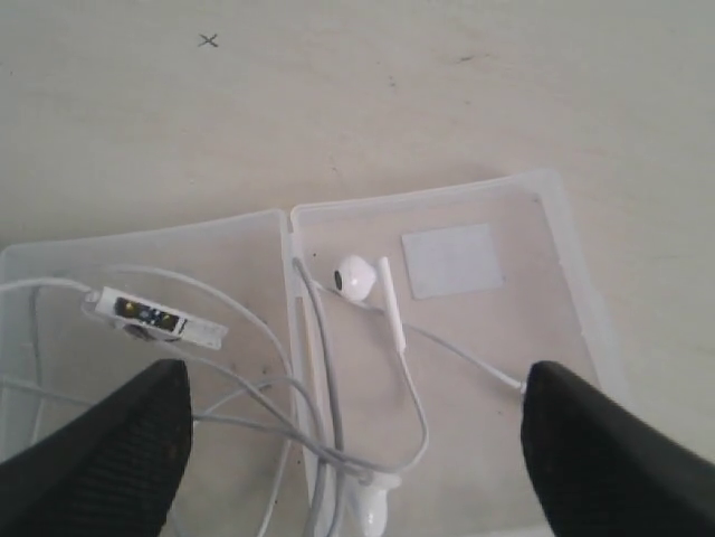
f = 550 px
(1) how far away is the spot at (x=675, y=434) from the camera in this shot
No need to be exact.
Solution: 17 cm
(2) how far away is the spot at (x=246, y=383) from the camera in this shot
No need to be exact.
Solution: 18 cm
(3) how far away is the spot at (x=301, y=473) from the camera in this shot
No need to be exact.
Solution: 17 cm
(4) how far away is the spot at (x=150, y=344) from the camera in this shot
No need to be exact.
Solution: 19 cm
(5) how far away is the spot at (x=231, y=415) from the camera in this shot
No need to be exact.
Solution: 18 cm
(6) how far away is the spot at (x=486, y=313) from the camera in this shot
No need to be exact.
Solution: 19 cm
